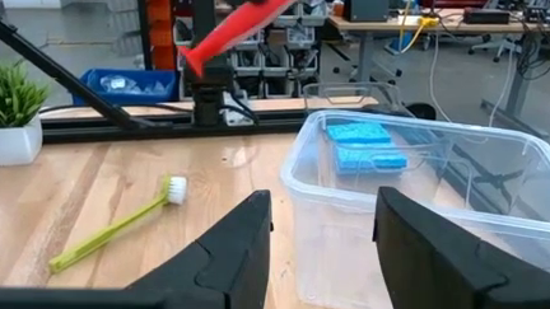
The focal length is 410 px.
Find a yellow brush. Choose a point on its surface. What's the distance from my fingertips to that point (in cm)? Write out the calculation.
Where the fingertips would meet: at (319, 204), depth: about 10.9 cm
Yellow brush: at (171, 195), depth: about 56.7 cm
Forward = object depth - fingertip depth = 56.7 - 10.9 = 45.8 cm
Right of the fingertips: about -16.0 cm
Down from the fingertips: about 6.5 cm
Straight-line distance = sqrt(forward^2 + right^2 + down^2) = sqrt(45.8^2 + (-16.0)^2 + 6.5^2) = 48.9 cm
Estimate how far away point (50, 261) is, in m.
0.454
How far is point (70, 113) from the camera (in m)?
0.809
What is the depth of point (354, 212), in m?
0.347
